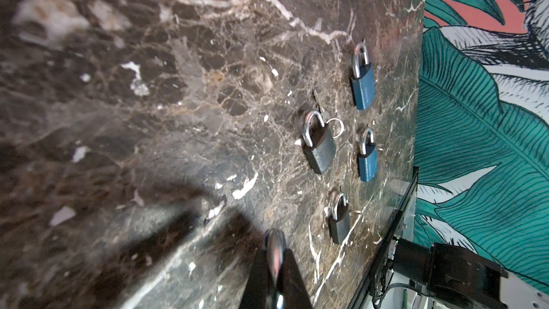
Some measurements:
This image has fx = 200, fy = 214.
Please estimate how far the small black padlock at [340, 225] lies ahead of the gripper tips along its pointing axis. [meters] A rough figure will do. 0.09
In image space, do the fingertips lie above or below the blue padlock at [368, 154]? below
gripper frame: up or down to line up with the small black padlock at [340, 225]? down
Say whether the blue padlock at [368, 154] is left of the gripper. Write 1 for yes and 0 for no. 0
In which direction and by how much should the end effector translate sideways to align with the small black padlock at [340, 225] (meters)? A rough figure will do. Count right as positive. 0.07
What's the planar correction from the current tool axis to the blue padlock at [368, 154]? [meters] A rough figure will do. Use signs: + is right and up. (0.12, -0.04)
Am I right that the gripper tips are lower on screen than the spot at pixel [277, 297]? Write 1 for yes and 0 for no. 0
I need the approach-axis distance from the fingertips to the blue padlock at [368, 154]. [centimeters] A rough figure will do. 15
